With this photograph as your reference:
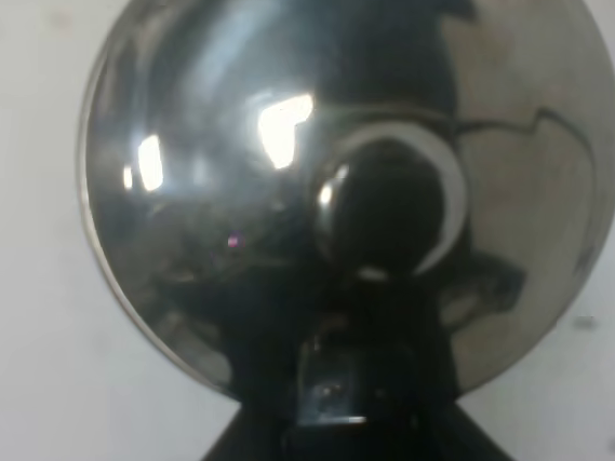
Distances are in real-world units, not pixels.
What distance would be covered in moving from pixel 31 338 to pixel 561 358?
26.7 cm

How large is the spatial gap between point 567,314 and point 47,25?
0.959 feet

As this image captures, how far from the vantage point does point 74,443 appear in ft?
0.92

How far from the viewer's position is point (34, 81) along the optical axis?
0.27 metres

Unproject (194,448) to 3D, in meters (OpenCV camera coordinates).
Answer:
(-0.050, 0.097, 0.296)

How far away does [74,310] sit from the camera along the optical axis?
277 millimetres

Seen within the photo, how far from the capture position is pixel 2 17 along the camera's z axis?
26.0 centimetres

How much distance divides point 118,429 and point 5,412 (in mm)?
45

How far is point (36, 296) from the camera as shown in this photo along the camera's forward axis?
0.27 m

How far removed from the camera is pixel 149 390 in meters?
0.29

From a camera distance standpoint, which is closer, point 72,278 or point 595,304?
point 72,278

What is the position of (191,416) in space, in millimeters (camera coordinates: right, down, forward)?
(-51, 82, 293)

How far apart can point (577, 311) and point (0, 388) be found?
28.8 cm

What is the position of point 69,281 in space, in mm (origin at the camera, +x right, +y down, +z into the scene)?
(-98, 21, 276)

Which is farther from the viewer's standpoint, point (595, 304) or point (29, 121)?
point (595, 304)

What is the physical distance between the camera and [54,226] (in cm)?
27.2

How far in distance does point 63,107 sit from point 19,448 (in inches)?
5.53

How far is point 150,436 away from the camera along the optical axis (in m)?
0.29

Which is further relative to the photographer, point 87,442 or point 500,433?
point 500,433

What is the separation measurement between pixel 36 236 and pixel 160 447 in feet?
0.34

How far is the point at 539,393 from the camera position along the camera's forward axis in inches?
14.02
